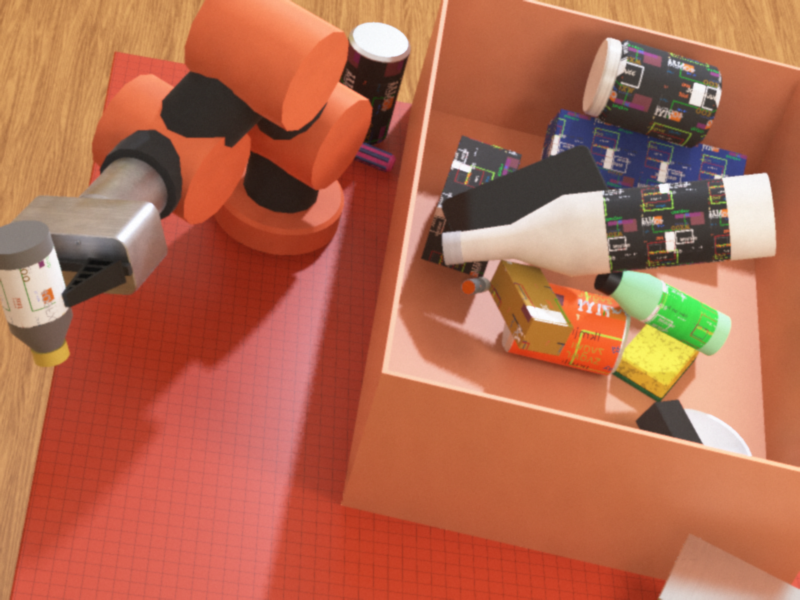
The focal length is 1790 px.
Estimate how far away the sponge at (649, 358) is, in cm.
173.1
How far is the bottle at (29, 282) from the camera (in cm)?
148.8
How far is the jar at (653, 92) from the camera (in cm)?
183.1
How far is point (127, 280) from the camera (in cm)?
149.9
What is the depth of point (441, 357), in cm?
172.4
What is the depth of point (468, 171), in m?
1.824
